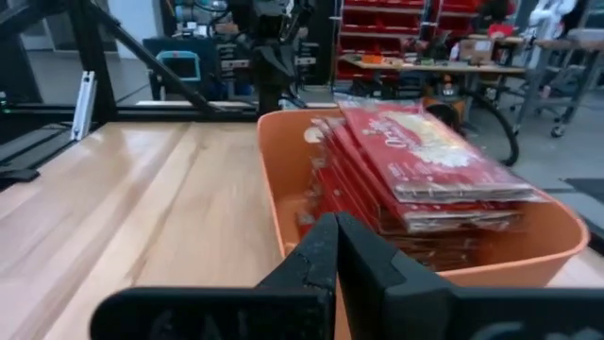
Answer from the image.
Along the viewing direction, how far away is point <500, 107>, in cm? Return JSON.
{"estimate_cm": 369.3}
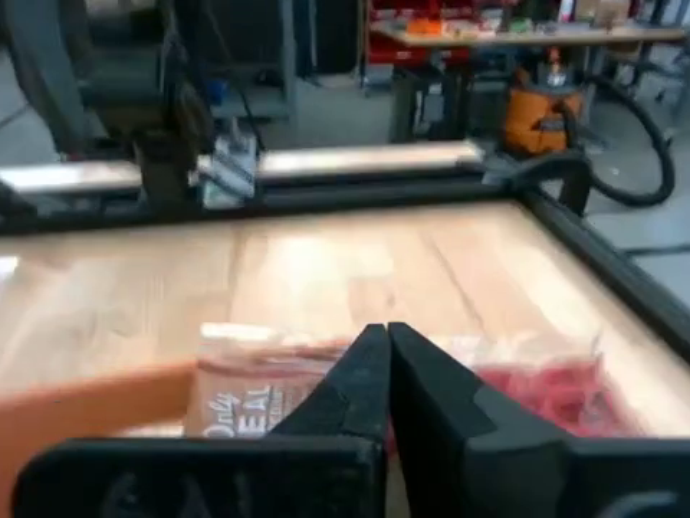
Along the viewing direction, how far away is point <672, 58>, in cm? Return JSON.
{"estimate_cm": 312.7}
